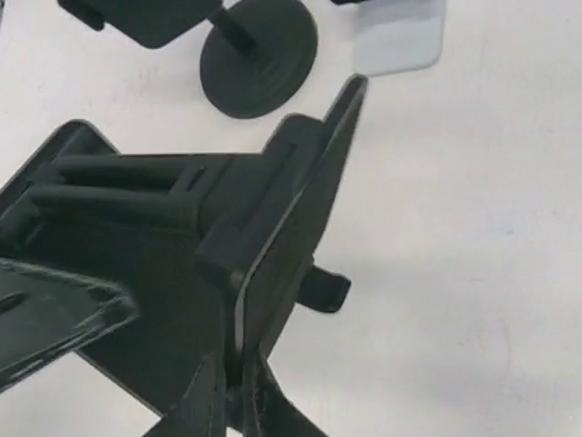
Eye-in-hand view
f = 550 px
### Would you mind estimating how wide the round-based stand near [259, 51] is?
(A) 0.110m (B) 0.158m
A

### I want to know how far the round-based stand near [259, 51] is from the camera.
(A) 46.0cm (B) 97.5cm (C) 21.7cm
A

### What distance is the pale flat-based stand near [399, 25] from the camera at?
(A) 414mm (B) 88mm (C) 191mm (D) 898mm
A

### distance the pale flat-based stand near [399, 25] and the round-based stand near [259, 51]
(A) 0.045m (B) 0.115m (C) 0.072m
B

